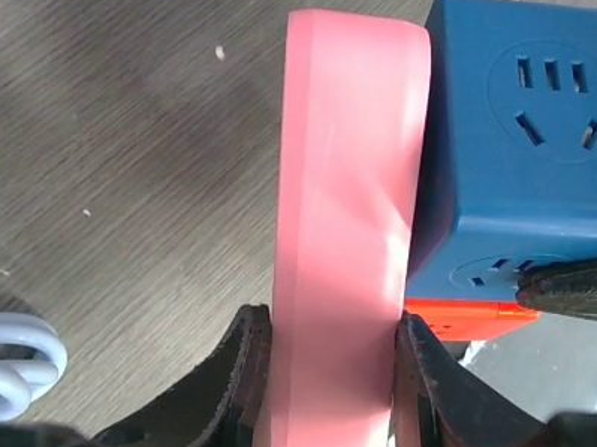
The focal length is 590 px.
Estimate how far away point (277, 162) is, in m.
0.27
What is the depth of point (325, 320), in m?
0.13
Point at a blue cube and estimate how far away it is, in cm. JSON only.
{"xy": [563, 156], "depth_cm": 12.0}
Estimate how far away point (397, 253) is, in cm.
12.6
